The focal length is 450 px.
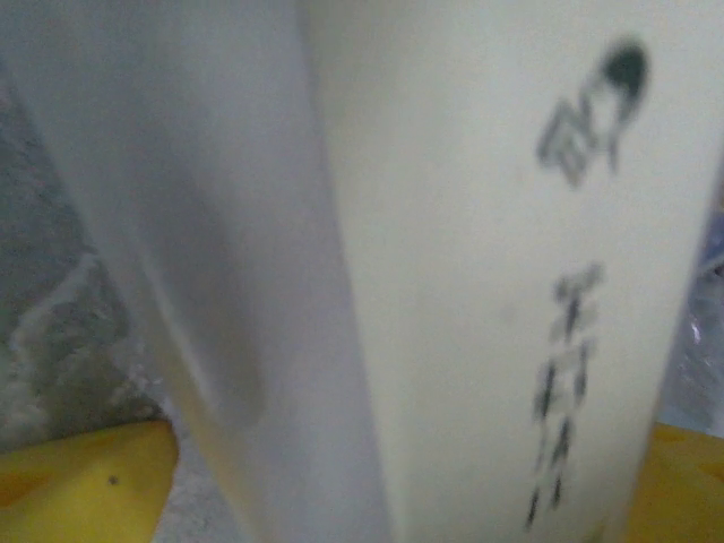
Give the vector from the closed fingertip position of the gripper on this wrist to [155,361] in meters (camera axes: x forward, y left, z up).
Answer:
(-0.010, 0.041, 0.018)

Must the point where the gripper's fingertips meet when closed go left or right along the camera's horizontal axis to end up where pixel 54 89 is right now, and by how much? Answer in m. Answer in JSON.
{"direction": "left", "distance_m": 0.044}

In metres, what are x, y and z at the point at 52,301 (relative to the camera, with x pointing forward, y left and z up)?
(0.071, 0.051, -0.005)

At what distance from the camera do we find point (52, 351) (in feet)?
0.243

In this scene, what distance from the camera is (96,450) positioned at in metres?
0.073

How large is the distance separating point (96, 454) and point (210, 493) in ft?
0.125

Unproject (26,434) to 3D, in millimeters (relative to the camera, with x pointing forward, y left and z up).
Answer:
(78, 61, -29)

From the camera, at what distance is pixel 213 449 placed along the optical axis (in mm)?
96

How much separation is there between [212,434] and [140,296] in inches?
1.43

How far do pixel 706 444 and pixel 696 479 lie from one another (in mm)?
13

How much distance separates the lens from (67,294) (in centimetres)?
7.2

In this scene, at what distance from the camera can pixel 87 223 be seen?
0.068 metres

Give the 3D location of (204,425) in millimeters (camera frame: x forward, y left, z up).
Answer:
(92, 34, -32)

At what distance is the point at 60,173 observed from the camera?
64 mm

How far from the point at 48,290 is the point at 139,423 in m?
0.031

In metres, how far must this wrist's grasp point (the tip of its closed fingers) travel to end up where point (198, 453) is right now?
0.039

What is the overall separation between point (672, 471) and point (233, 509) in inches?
3.68

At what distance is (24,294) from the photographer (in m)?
0.069

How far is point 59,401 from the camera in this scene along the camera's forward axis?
78 mm

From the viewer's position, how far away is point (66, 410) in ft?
0.261

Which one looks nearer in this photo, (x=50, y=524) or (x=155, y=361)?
(x=50, y=524)

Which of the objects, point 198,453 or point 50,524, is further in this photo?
point 198,453
